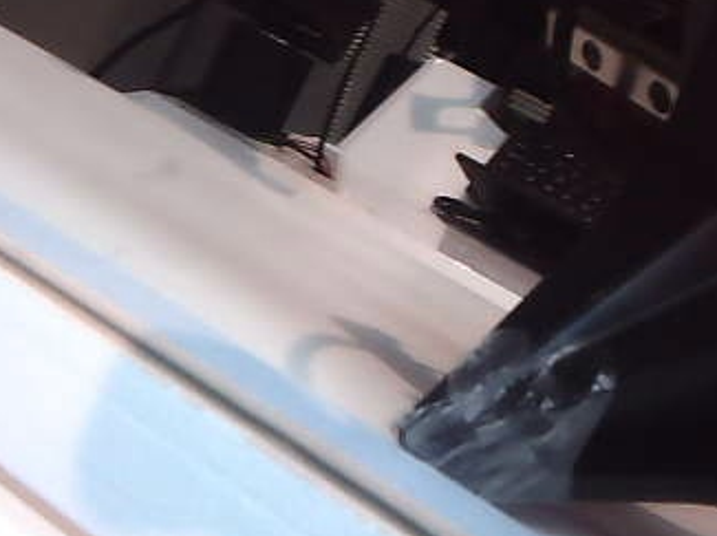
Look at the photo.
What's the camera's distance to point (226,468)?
Approx. 10.3 centimeters
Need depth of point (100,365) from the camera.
Approx. 10.8 centimeters
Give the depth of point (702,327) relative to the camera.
Approx. 10.5 centimeters
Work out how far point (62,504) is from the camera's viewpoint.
Approx. 10.5 centimeters
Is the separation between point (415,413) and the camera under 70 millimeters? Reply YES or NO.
NO
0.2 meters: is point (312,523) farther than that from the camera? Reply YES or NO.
NO
